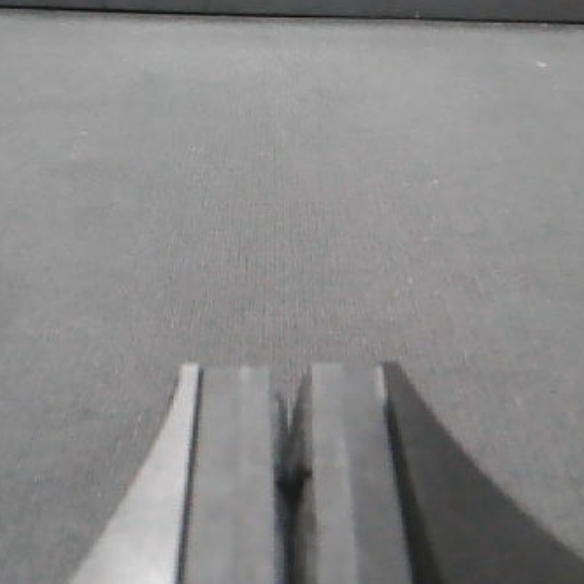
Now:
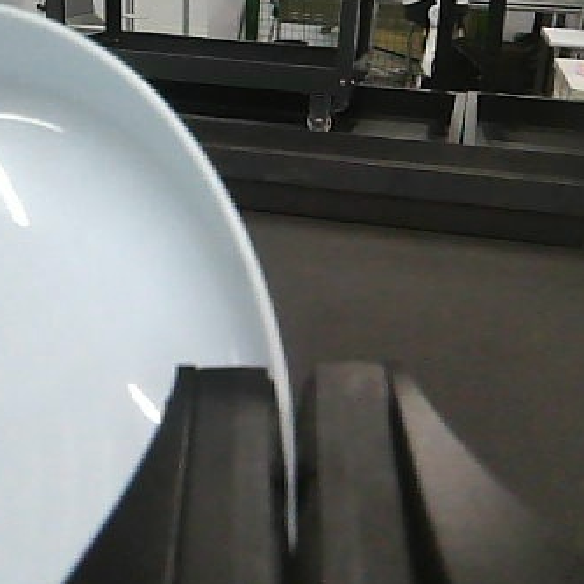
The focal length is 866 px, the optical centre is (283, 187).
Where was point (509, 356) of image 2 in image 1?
[349, 99]
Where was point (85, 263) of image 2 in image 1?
out of view
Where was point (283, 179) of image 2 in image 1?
out of view
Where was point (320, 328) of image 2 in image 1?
[143, 93]
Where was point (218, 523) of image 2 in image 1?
on the gripper
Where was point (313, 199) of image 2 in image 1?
out of view
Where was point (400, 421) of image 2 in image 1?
on the gripper
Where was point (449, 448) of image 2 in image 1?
on the gripper
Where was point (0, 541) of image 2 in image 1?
out of view
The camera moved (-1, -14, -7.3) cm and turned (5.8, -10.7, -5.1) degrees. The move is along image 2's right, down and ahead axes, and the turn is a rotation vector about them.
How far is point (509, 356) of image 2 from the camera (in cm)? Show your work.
Match in image 1: (349, 99)
Lens distortion: small
With the camera's turn undone = (349, 99) rotated by (-5.8, 10.7, 5.1) degrees = (519, 199)
Shift in y = 199 - 356 = -157 px
Pixels from centre = 199 - 187 = 12 px
Depth = (focal length · move down - pixels from centre · move ahead) / shift = (866 · (-14) - 12 · (-7.3)) / (-157) = (-12124 - (-87.6)) / (-157) = -12036.4 / (-157) = 76.7 cm
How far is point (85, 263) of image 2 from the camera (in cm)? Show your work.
Match in image 1: out of view, so can't triangulate
Depth by eye ≈ 17.3 cm
